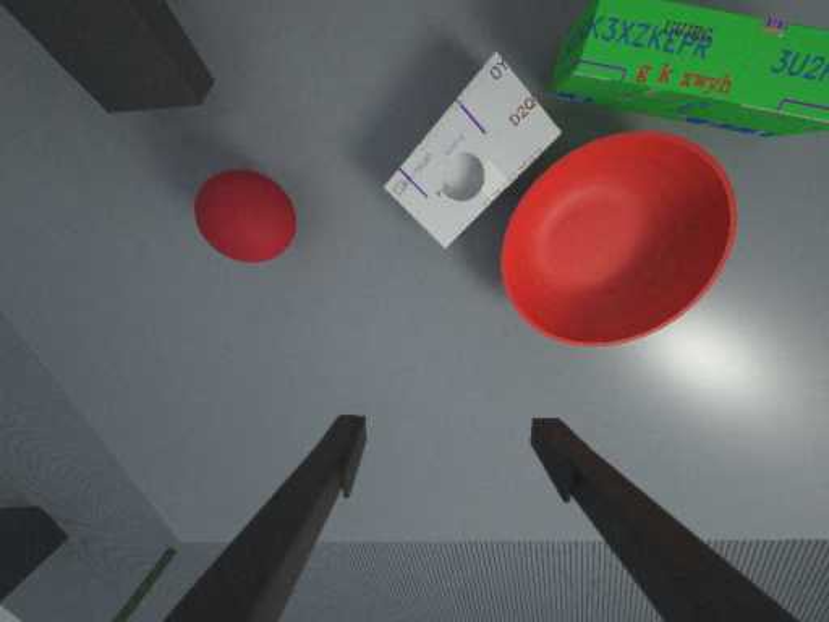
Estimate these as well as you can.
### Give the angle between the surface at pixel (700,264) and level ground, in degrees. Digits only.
59

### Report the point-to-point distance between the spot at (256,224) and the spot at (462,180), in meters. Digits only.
0.121

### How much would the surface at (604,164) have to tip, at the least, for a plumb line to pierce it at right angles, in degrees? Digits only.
47

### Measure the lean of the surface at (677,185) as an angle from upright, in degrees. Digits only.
42

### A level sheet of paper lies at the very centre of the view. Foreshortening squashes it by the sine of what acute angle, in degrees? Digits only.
65

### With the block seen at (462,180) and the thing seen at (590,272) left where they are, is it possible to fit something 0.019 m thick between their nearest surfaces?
Nope

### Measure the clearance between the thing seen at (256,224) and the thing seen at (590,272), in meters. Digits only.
0.131

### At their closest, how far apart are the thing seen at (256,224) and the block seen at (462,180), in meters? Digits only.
0.061

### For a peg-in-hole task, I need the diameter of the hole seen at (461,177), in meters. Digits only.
0.026

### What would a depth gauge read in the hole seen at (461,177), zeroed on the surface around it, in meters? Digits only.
0.009

